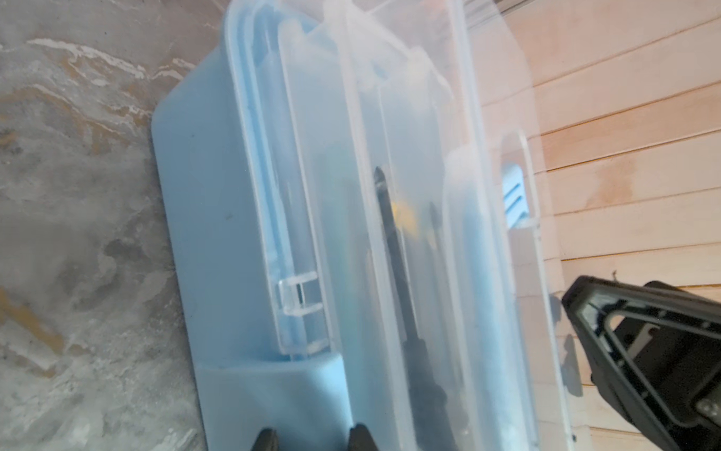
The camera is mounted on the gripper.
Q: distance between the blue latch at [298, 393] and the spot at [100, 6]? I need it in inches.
6.5 in
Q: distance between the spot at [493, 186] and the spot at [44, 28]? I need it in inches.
6.4 in
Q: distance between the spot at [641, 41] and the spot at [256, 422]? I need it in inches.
26.6 in
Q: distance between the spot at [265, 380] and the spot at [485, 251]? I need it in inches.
2.7 in
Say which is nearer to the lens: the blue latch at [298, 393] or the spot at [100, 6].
the blue latch at [298, 393]
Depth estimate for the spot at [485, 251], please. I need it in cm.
9.6 cm
